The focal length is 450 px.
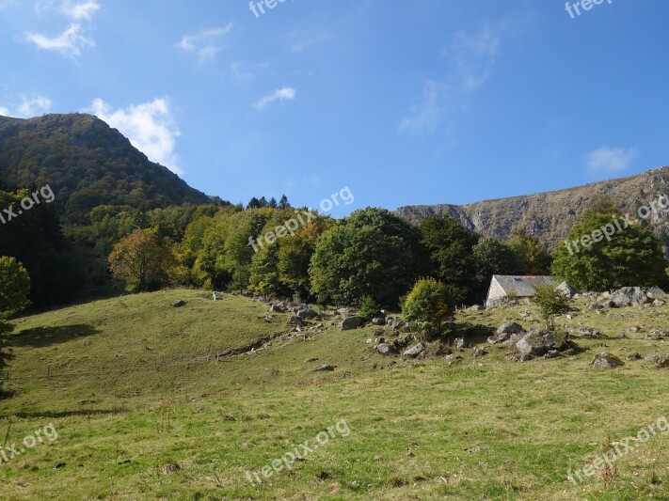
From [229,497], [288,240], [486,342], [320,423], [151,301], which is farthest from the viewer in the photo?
[288,240]

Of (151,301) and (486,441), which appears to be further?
(151,301)

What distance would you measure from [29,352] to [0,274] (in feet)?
57.8

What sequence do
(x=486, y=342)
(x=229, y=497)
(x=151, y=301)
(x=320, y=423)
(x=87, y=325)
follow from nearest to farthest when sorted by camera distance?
(x=229, y=497) → (x=320, y=423) → (x=486, y=342) → (x=87, y=325) → (x=151, y=301)

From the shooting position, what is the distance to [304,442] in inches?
696

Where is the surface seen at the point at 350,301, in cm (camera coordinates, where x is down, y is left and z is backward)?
(682, -211, -6019)

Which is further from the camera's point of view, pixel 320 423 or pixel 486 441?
pixel 320 423

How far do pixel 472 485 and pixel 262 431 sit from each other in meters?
10.1

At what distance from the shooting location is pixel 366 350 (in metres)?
39.2

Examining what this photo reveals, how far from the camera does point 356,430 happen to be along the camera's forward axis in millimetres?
19119

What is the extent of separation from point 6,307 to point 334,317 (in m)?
40.5

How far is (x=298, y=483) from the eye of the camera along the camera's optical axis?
13.4 m

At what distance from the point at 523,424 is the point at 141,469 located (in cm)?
1449

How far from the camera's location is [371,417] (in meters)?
20.8

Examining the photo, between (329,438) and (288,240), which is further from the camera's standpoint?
(288,240)

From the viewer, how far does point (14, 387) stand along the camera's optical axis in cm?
3384

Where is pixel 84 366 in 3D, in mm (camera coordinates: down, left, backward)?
(10376, 22413, -39677)

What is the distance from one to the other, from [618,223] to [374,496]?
191ft

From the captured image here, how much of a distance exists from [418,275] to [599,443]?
170 ft

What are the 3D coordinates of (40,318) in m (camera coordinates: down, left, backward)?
(8.97, 38.77, -58.38)

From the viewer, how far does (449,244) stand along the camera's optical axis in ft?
228

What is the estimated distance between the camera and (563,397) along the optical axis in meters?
21.5

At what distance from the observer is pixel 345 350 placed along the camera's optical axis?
4003 centimetres
